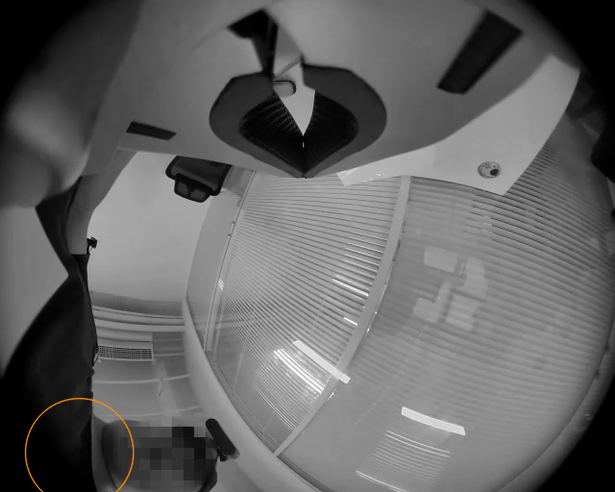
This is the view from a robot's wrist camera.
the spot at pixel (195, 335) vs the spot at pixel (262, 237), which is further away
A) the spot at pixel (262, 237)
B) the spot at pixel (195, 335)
B
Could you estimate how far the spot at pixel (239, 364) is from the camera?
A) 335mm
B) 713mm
B
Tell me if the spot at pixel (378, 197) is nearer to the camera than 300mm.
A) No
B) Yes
A
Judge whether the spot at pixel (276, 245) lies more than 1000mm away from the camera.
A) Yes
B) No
B
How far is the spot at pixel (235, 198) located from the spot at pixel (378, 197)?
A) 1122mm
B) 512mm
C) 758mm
A
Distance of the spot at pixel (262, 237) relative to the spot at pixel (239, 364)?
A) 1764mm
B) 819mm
B
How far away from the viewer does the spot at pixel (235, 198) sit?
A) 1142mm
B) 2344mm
A
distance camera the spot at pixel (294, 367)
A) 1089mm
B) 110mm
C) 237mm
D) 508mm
D
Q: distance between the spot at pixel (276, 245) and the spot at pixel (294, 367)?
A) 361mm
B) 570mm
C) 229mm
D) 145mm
B
